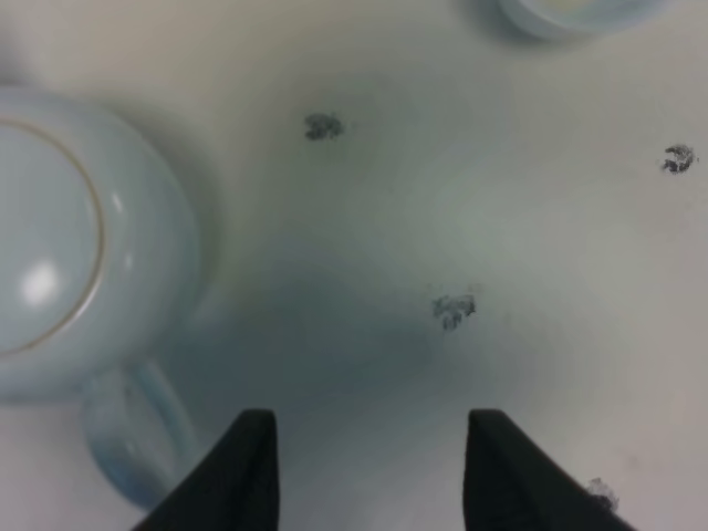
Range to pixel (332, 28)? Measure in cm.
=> Approximately 21.3 cm
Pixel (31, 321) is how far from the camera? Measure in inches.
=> Approximately 5.3 in
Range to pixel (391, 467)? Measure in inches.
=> Approximately 8.1 in
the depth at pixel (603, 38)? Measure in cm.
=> Approximately 21.7 cm
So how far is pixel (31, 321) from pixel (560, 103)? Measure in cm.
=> Approximately 16.5 cm
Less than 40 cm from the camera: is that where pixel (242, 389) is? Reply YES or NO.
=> YES
